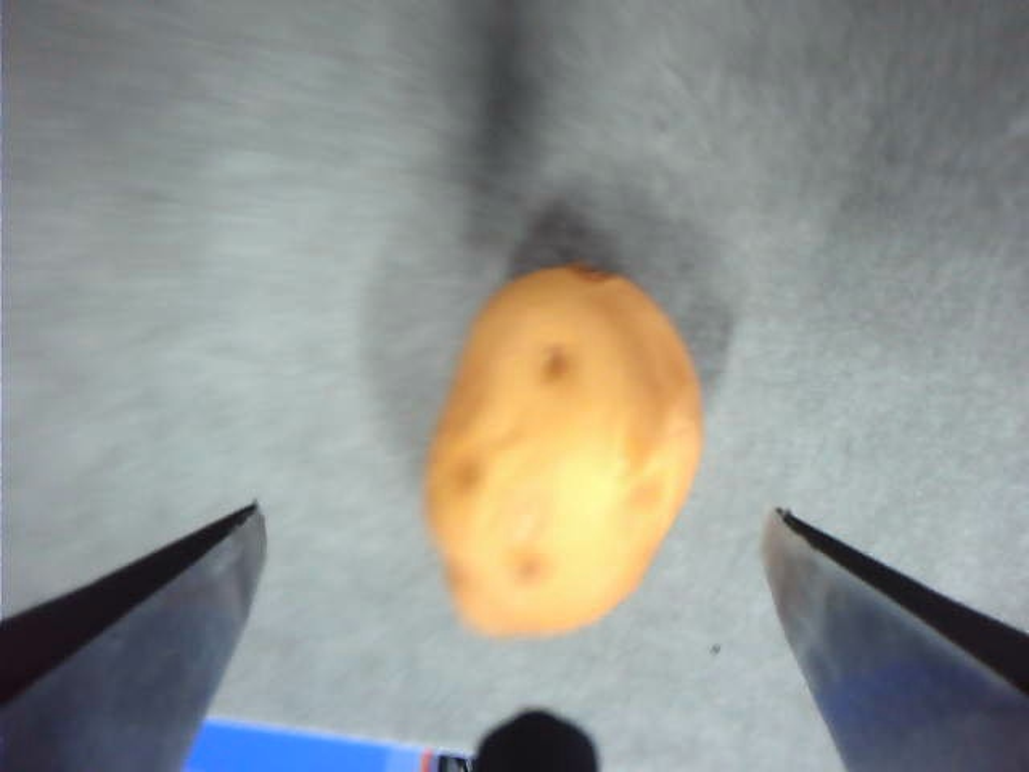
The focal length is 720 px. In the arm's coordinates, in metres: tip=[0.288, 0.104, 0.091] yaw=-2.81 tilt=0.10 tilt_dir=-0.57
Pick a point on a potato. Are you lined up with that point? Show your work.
Potato: at (566, 449)
Spot straight below the gripper: (534, 462)
Gap right in the picture: about 0.008 m
Gap up in the picture: about 0.004 m
Picture right, in the arm's axes = (cos(yaw), sin(yaw)) = (cos(-2.81), sin(-2.81)) = (-0.946, -0.326)
Picture up, in the arm's axes = (-sin(yaw), cos(yaw)) = (0.326, -0.946)
Move = gap right * picture right + gap up * picture up = 0.008 * (-0.946, -0.326) + 0.004 * (0.326, -0.946) = (-0.006, -0.006) m
Target = tip + move = (0.288, 0.104) + (-0.006, -0.006) = (0.282, 0.098) m
Length of the move = sqrt((-0.006)^2 + (-0.006)^2) = 0.008 m
Lined up (within 0.02 m)? 0.008 < 0.02, so yes
